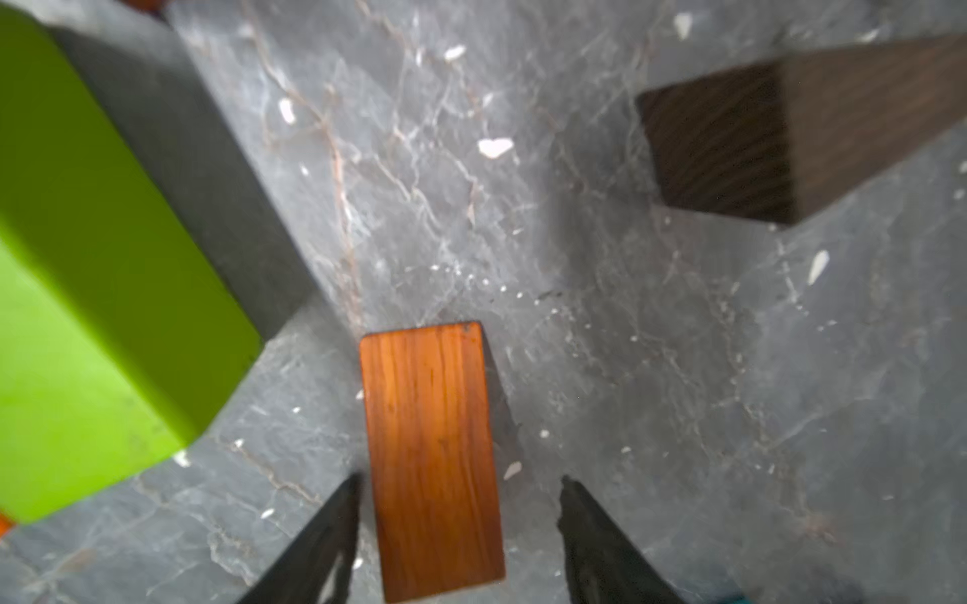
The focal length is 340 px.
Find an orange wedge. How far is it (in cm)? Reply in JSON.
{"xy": [432, 450], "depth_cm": 7.9}
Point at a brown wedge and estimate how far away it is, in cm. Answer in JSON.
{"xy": [785, 136], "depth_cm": 5.0}
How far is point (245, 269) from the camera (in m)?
0.069
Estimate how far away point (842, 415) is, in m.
0.122
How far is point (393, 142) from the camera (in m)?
0.066
